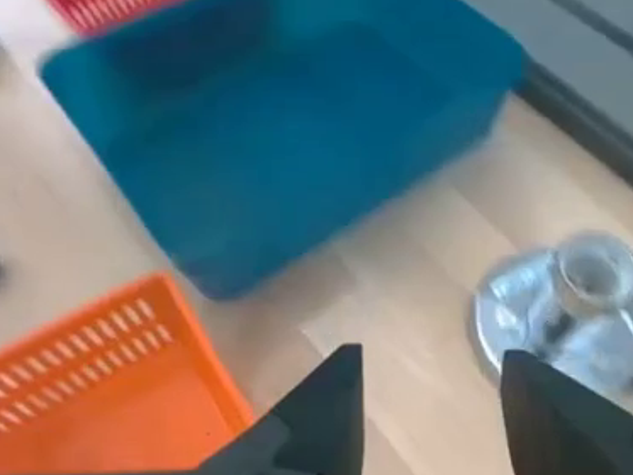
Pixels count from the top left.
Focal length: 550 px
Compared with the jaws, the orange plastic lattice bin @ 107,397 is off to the left.
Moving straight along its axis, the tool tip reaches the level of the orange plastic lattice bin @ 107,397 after 16.0 cm.
